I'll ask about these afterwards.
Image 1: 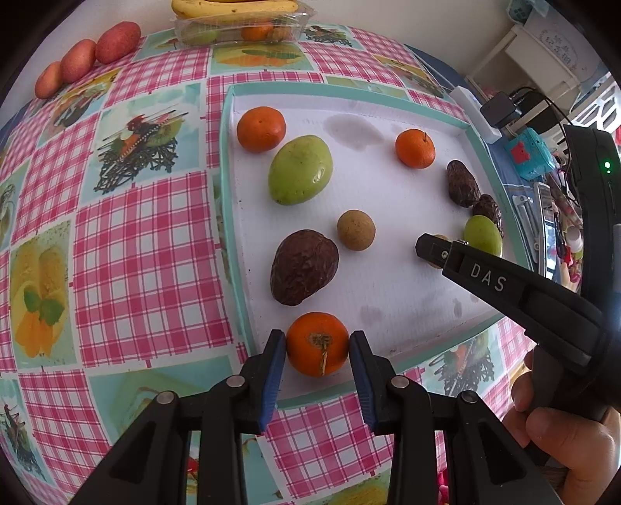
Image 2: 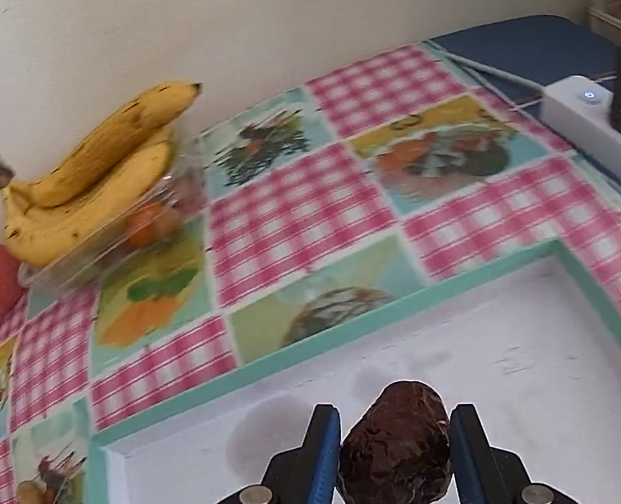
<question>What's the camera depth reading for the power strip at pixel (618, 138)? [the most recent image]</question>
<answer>About 21.9 centimeters</answer>
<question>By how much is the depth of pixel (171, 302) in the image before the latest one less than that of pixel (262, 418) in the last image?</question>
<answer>8.6 centimeters</answer>
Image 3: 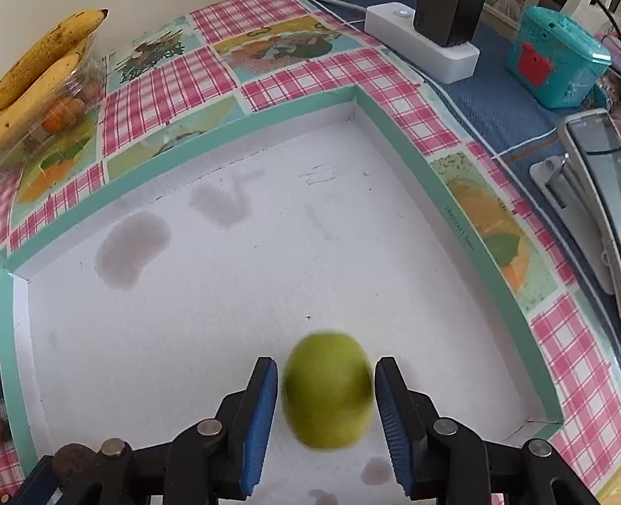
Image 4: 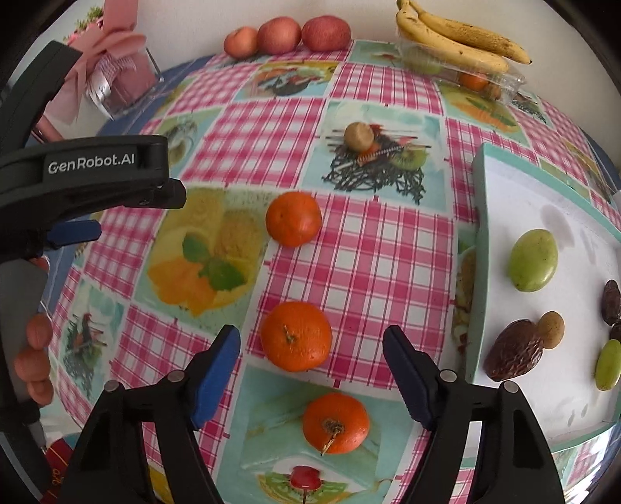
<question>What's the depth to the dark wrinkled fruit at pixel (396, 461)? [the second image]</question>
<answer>About 10.5 centimeters</answer>
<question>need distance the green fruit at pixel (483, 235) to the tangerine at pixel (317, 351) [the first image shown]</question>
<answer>About 17.2 centimeters</answer>
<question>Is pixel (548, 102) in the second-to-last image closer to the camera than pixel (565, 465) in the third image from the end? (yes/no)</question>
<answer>No</answer>
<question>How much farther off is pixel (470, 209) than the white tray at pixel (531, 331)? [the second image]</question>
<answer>About 5.4 centimeters</answer>
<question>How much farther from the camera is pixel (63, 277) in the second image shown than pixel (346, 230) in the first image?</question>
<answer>16.4 centimeters</answer>
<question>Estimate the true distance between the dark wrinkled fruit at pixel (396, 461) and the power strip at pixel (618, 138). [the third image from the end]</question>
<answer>About 25.1 centimeters</answer>
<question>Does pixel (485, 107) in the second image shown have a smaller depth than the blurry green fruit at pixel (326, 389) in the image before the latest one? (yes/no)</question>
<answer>No</answer>
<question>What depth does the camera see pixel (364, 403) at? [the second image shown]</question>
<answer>About 20.0 centimeters</answer>
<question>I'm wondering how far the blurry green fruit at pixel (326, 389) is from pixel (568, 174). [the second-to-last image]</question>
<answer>About 22.4 centimeters</answer>
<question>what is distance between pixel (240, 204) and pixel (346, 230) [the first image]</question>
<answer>About 7.2 centimeters</answer>
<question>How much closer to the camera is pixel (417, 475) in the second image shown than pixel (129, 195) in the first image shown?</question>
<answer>2.8 centimeters</answer>
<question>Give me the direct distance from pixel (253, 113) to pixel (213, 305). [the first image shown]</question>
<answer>About 13.2 centimeters</answer>
